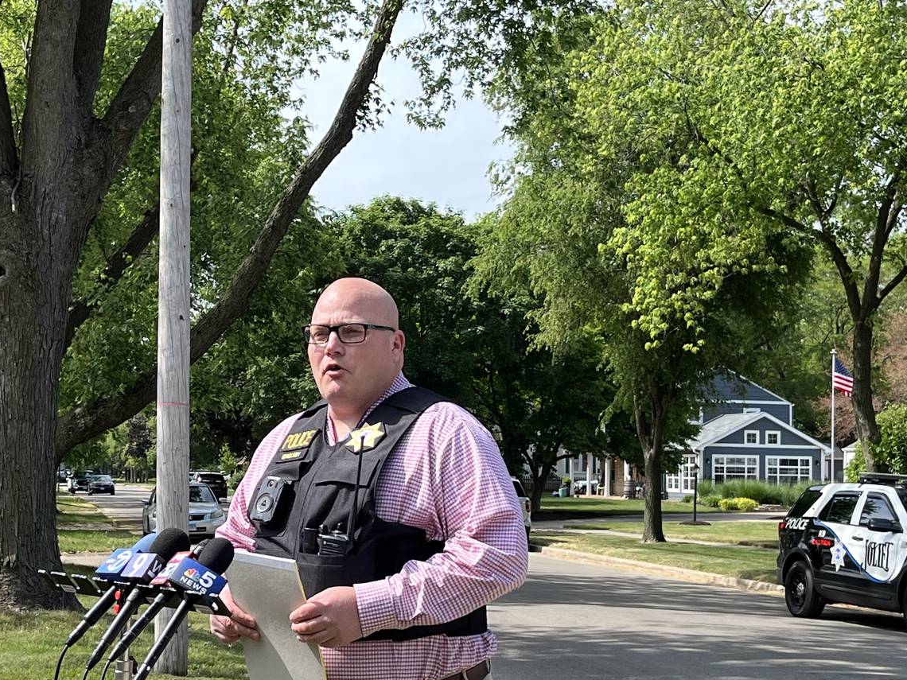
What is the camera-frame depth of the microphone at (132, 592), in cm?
287.7
